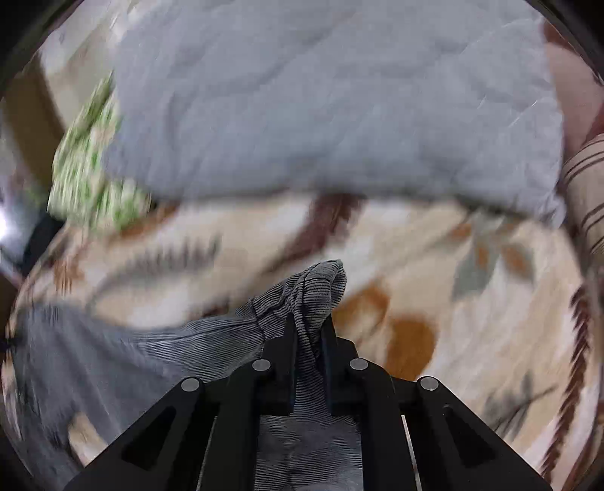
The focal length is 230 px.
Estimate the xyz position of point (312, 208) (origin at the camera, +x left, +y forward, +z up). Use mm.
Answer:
(-6, 237, 51)

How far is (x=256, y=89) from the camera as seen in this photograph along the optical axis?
0.16 metres

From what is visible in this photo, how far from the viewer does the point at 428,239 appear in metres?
0.19

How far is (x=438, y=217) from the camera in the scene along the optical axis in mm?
200

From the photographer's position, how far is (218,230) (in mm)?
242

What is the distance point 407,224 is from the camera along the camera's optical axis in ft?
0.66

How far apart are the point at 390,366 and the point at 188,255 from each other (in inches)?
8.64

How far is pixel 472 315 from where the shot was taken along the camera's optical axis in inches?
5.89

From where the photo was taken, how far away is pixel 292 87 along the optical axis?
0.16 m

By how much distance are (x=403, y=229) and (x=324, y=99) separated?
13.5 centimetres

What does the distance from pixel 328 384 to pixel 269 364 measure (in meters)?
0.02

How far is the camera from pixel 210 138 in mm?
190

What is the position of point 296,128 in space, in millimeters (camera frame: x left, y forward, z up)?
(8, 180, 112)

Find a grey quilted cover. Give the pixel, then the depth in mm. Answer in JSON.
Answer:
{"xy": [332, 106], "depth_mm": 165}

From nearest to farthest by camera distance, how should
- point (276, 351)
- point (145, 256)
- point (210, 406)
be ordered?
1. point (210, 406)
2. point (276, 351)
3. point (145, 256)

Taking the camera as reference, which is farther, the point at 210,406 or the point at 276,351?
the point at 276,351

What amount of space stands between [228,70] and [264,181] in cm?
12.2

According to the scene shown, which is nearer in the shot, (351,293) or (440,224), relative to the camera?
(351,293)
